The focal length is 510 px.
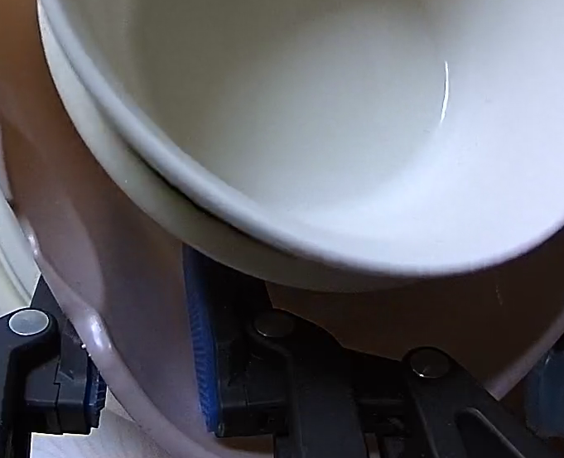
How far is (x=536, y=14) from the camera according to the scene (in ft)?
0.319

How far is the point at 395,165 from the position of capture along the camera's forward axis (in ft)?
0.365

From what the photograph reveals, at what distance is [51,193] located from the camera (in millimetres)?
72

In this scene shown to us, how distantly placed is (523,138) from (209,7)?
0.237ft

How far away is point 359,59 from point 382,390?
0.071m

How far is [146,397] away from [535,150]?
0.080 m

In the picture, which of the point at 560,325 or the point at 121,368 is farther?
the point at 560,325

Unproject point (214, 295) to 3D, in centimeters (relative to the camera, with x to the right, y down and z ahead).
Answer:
(-1.1, 1.1, 8.6)

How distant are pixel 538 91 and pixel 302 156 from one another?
2.09 inches

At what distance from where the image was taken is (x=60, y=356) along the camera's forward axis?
2.97 inches

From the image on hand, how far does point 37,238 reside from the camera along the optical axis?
0.071 metres

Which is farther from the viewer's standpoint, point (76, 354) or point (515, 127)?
point (515, 127)

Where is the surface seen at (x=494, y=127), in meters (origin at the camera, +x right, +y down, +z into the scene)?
(0.047, -0.019, 0.102)

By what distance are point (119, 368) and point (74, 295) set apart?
13 mm

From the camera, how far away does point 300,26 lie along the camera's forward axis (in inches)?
4.23

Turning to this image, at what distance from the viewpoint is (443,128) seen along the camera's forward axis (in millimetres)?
114

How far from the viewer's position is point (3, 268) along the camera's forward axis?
11.7cm

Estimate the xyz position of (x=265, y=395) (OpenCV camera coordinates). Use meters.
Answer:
(-0.001, 0.026, 0.076)

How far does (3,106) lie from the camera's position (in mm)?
66

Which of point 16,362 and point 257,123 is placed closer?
point 16,362

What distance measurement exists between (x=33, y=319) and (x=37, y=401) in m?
0.015
